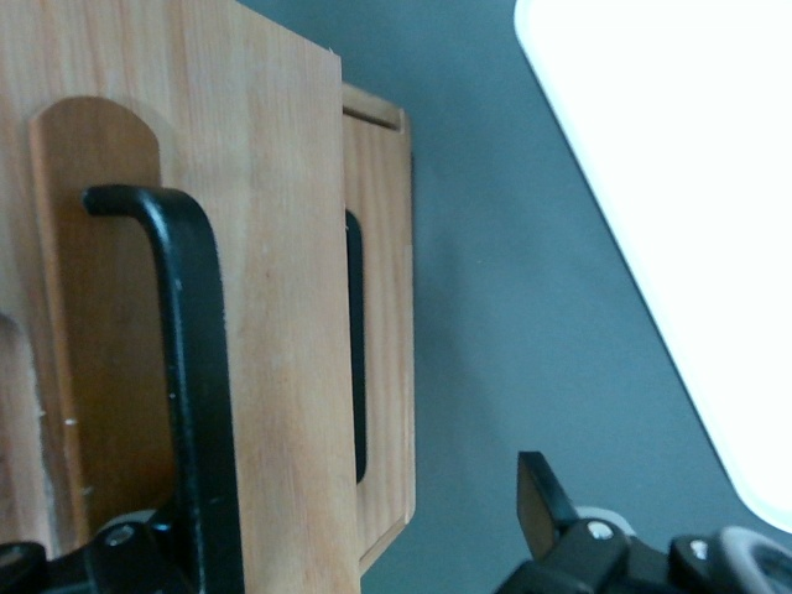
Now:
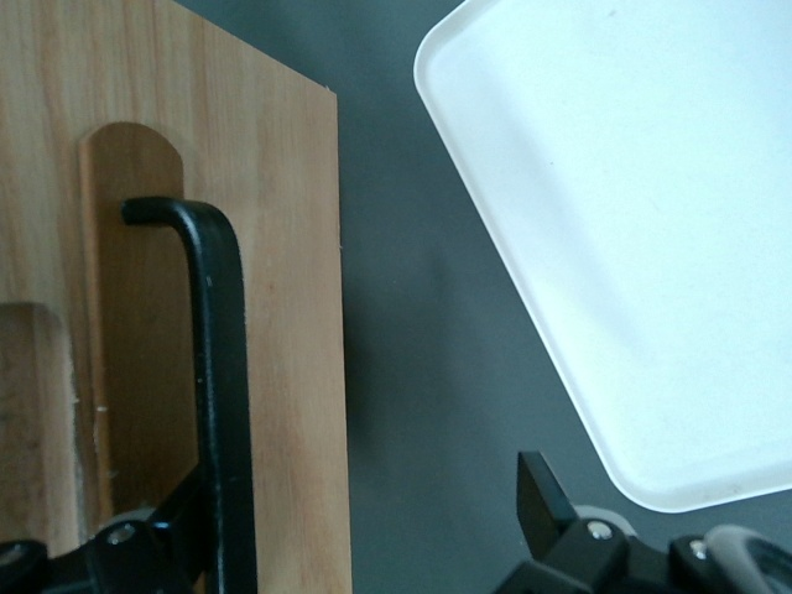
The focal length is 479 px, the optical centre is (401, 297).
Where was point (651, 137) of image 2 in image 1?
out of view
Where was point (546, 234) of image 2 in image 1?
[671, 211]
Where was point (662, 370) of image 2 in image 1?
out of view
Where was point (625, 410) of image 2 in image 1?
[758, 416]
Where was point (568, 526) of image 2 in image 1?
on the gripper
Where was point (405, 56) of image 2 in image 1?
out of view
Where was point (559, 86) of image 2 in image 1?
[703, 30]
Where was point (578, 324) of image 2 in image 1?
[705, 316]
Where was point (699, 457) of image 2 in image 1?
out of view
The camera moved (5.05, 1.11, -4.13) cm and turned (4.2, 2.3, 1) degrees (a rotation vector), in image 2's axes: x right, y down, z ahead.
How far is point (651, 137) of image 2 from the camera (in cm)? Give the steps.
In image 1: out of view, so can't triangulate
Depth by eye ≈ 31.1 cm
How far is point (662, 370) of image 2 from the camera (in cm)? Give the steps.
In image 1: out of view, so can't triangulate
Depth by eye ≈ 31.7 cm
